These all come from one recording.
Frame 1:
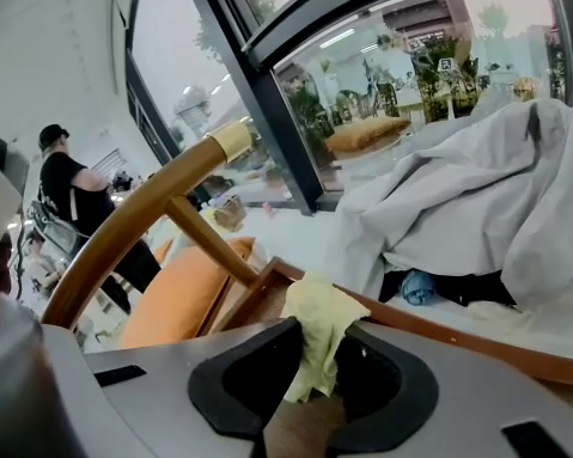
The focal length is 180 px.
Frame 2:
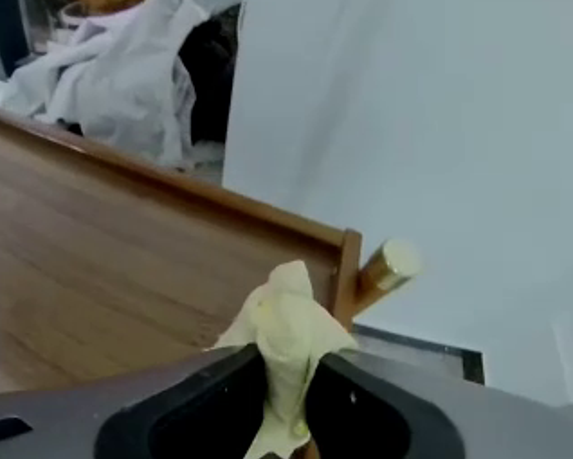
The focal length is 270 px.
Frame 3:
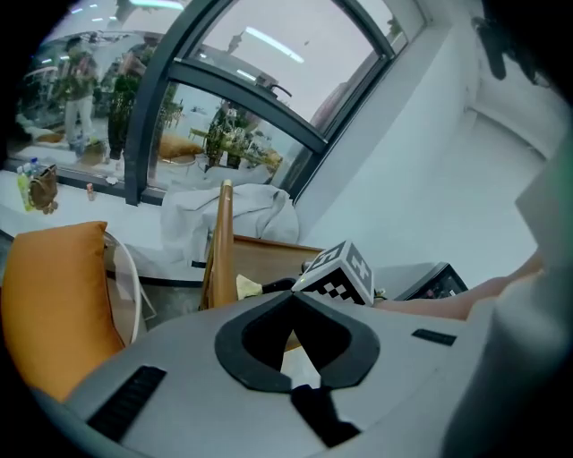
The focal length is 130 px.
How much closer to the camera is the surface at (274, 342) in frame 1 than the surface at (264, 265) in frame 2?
9.1 cm
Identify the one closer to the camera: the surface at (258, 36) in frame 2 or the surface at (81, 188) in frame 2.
the surface at (81, 188) in frame 2
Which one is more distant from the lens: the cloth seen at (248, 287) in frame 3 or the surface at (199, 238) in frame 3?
the surface at (199, 238) in frame 3
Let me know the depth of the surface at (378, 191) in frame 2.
approx. 39.0 cm
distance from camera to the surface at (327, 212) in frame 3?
approx. 68.7 cm
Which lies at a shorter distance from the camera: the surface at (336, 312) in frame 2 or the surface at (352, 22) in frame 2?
the surface at (336, 312) in frame 2
